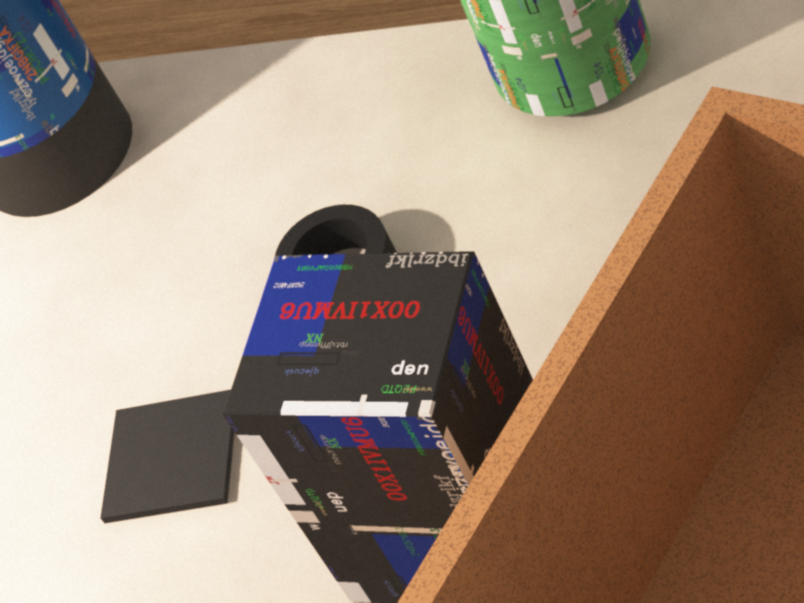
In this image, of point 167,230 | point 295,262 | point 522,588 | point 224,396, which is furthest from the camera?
point 167,230

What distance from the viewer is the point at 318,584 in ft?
2.278

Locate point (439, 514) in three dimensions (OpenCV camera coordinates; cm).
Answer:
(1.2, 6.8, 61.8)

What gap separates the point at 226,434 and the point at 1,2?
0.203m

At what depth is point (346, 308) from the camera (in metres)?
0.607

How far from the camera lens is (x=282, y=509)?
72.0cm

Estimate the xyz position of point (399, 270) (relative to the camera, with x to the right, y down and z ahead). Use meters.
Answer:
(-0.001, -0.010, 0.610)

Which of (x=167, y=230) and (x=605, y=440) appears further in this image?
(x=167, y=230)

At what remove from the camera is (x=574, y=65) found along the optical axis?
2.525ft

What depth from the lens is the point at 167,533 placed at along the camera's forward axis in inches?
28.78

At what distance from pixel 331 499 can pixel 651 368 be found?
112 millimetres

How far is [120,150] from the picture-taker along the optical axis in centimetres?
86.8

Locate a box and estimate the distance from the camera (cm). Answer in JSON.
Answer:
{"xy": [375, 402], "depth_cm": 58.0}

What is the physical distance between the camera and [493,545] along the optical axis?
551mm

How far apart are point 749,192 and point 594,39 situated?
5.93 inches

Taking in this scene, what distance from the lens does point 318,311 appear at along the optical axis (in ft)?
2.002

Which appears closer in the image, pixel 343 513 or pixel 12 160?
pixel 343 513

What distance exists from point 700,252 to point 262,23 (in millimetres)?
1582
